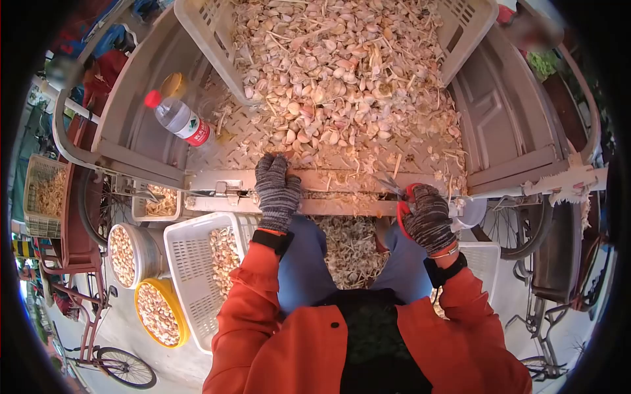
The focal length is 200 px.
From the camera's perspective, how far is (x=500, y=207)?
0.299 metres

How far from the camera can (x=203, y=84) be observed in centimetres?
46.6

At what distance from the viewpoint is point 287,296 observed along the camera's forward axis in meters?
0.420

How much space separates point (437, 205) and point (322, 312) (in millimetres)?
262

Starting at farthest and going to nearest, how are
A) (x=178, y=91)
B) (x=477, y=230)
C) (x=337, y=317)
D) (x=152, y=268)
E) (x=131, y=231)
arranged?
(x=477, y=230) → (x=152, y=268) → (x=131, y=231) → (x=178, y=91) → (x=337, y=317)

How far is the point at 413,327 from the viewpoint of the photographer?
22.5cm

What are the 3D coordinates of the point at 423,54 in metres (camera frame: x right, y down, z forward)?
(0.255, -0.349, 0.333)

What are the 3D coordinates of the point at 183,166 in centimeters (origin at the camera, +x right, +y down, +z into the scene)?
(-35.1, -9.3, 44.5)

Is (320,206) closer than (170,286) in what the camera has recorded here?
Yes

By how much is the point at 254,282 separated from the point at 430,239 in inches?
11.92

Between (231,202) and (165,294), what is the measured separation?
1.829ft

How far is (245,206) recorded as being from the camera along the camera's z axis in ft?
1.453

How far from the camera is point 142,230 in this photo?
0.688 meters

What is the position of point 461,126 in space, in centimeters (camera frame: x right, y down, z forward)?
(38.4, -19.7, 40.4)

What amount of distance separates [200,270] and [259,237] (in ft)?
2.114

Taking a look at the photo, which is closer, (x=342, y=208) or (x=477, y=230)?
(x=342, y=208)

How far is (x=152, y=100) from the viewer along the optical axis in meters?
0.234

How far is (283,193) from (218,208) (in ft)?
0.696

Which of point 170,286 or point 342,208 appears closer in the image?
point 342,208

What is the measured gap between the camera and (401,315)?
0.260 m

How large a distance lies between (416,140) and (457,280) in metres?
0.325

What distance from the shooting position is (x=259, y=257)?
0.309m

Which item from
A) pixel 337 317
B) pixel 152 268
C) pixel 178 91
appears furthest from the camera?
pixel 152 268
